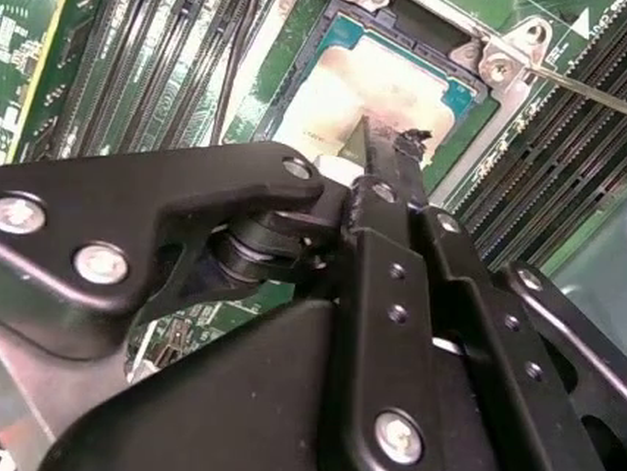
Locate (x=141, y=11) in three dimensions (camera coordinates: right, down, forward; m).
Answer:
(-0.045, -0.059, 0.149)

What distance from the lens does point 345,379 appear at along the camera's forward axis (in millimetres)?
69

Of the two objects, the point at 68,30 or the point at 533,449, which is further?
the point at 68,30

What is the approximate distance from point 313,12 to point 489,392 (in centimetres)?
10.8

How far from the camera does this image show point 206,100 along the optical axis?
0.543ft

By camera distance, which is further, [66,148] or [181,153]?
[66,148]

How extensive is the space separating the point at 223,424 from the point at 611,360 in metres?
0.08

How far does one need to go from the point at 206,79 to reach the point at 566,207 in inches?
4.69

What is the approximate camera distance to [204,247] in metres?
0.11

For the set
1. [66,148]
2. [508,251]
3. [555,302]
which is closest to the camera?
[555,302]

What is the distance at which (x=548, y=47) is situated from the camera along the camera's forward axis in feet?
0.51

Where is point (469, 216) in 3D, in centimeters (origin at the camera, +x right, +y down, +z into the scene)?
(5.1, -0.6, 18.8)

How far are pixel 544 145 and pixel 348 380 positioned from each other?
0.13 metres

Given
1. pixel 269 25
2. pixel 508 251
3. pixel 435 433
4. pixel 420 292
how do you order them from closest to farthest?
pixel 435 433, pixel 420 292, pixel 269 25, pixel 508 251

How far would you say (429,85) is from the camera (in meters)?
0.15

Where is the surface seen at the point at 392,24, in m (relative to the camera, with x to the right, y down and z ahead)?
(0.021, -0.056, 0.149)

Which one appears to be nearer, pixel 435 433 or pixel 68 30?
pixel 435 433

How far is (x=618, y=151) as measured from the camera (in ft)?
0.57

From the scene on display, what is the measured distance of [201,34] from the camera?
0.504ft

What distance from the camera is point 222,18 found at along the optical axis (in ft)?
0.50

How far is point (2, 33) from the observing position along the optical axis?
0.16 metres

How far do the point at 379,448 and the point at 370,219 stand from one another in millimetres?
53

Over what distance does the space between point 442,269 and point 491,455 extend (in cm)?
4.0
